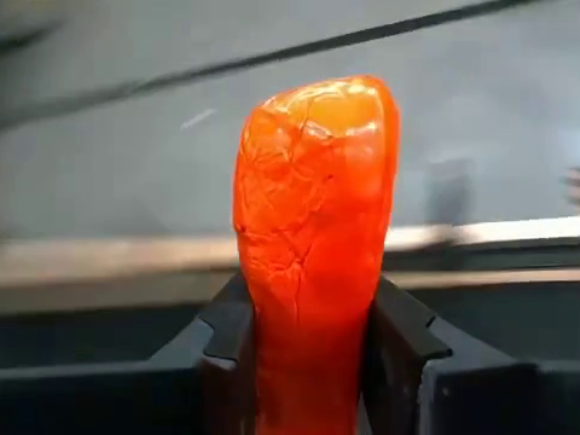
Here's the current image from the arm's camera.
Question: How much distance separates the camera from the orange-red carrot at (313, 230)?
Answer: 7.7 cm.

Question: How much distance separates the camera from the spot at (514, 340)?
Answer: 29.9 cm.

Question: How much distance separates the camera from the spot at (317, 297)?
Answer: 7.8 cm.

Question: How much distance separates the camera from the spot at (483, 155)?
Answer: 128.2 cm.

